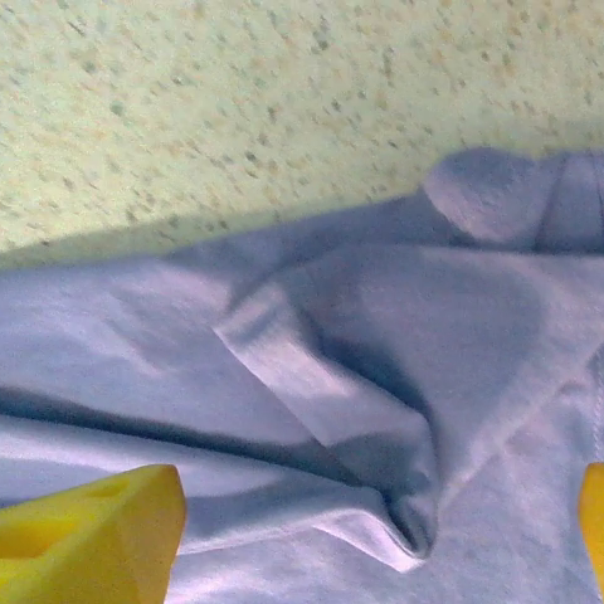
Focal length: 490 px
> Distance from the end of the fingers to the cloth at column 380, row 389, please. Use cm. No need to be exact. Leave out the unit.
6
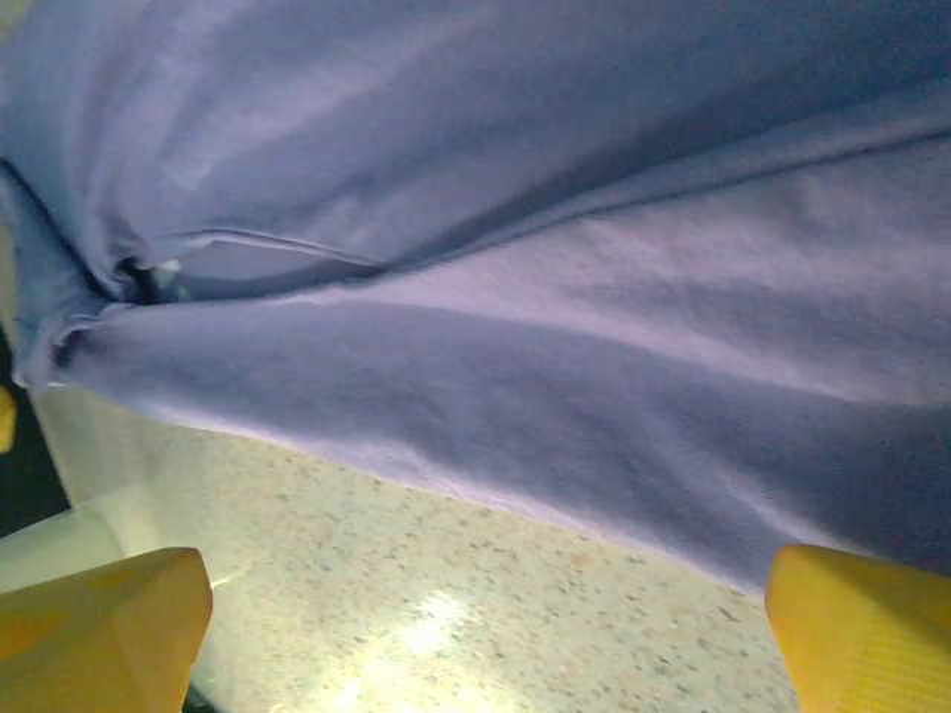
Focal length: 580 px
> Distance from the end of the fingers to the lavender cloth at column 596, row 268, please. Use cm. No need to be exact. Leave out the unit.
6
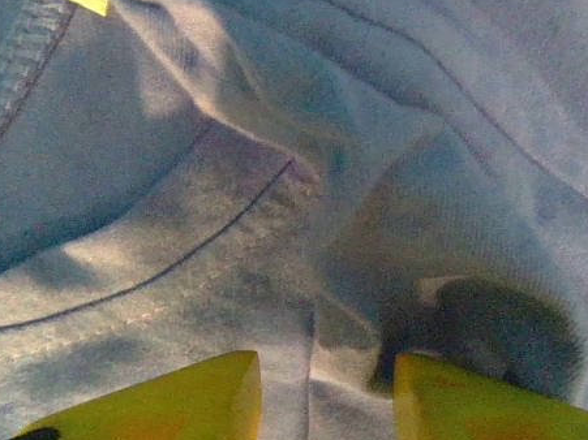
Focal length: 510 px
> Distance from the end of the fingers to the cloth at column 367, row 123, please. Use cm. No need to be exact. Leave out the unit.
5
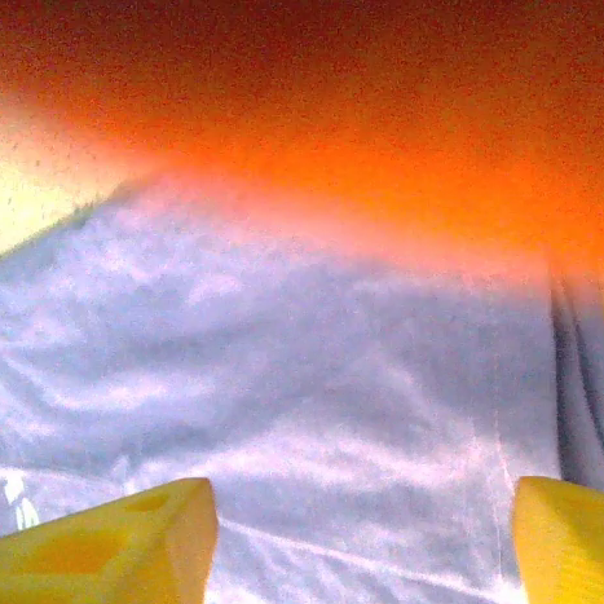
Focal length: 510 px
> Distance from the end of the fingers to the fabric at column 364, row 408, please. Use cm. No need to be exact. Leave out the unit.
7
